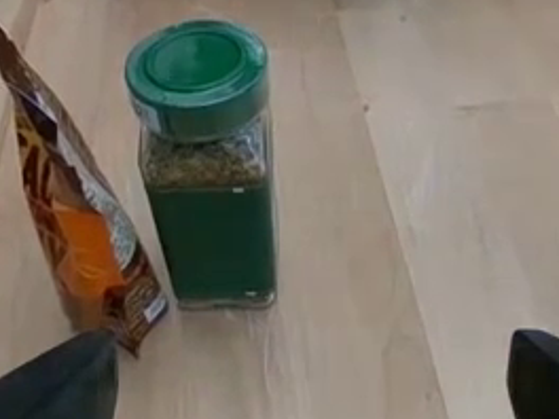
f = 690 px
Q1. Would cropping away the right half of the photo leave the green-lidded jar in it?
1. no
2. yes
A1. 2

Q2. If the arm swaps the places of the orange-brown taco packet at (106, 284) and the green-lidded jar, which way does the orange-brown taco packet at (106, 284) travel in the image, right or left?
1. left
2. right
A2. 2

Q3. If each object's y is its pixel distance from the top edge of the image, which is nearer zero, the green-lidded jar or the orange-brown taco packet at (106, 284)?
1. the orange-brown taco packet
2. the green-lidded jar
A3. 2

Q4. With pixel rows counted downward from the top edge, which has the larger row number, the orange-brown taco packet at (106, 284) or the green-lidded jar?
1. the green-lidded jar
2. the orange-brown taco packet
A4. 2

